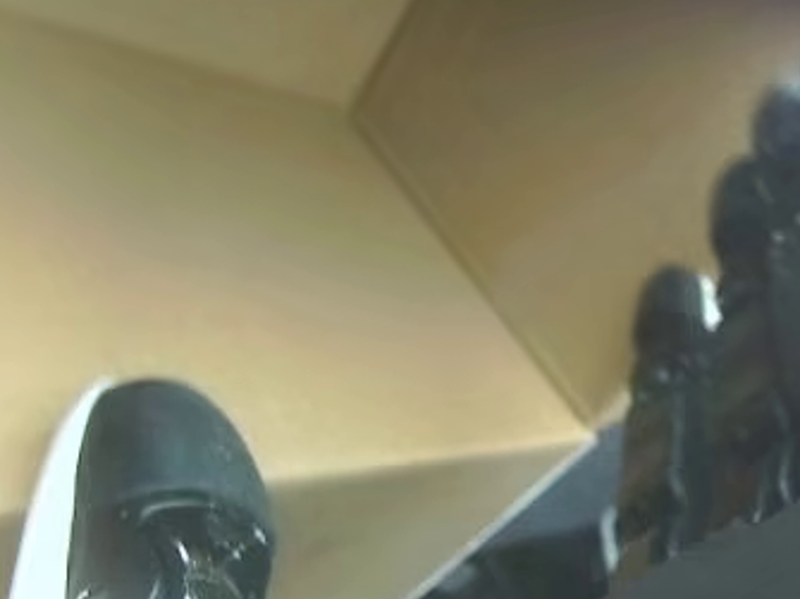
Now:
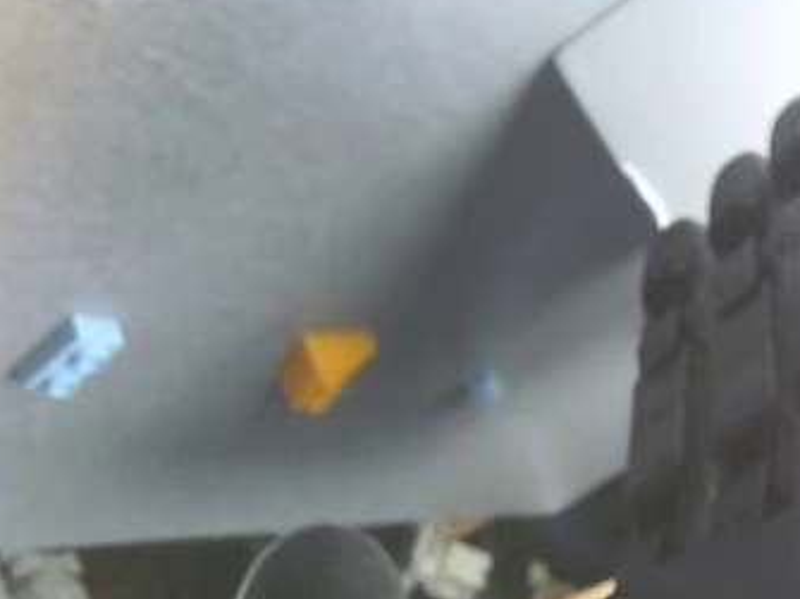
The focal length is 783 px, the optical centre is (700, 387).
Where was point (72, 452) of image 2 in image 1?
out of view
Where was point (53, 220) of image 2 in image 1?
out of view
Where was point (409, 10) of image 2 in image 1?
out of view
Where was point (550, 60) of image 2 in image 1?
out of view
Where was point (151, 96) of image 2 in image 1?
out of view
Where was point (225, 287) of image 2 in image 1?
out of view
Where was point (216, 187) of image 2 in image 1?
out of view
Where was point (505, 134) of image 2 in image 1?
out of view
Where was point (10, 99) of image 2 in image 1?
out of view
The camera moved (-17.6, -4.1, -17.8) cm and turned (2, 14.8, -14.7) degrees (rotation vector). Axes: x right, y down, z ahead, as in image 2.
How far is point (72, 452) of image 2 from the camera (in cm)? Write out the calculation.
In image 1: out of view, so can't triangulate
Depth ≈ 32.5 cm
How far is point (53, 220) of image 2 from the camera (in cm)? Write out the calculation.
In image 1: out of view, so can't triangulate
Depth ≈ 22.1 cm
